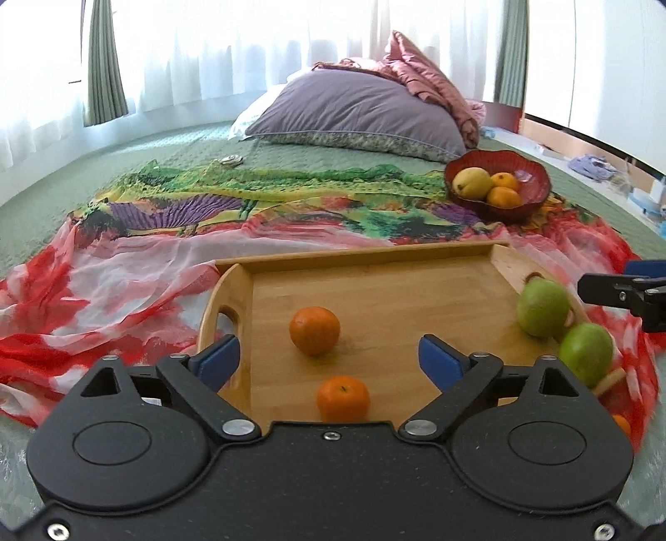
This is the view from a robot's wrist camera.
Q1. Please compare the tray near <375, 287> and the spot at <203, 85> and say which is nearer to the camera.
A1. the tray near <375, 287>

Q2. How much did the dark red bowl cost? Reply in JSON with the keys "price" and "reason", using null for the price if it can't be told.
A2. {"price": null, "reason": "The photo doesn't show what the bowl cost."}

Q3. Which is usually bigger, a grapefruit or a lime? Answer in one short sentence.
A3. A grapefruit is usually bigger than a lime.

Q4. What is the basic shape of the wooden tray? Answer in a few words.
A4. Roughly rectangular

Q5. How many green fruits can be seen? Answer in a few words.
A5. Two green fruits

